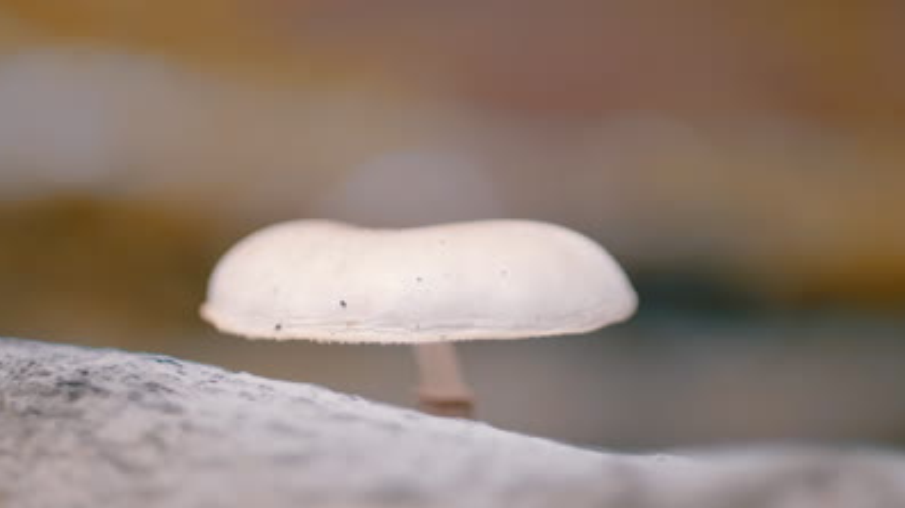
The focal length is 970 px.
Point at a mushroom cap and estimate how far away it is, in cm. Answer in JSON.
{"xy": [416, 281], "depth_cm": 9.2}
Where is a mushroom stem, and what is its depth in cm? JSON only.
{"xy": [441, 381], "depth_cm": 11.1}
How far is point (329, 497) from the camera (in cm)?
6.4
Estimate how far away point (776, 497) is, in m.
0.061
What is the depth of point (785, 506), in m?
0.061
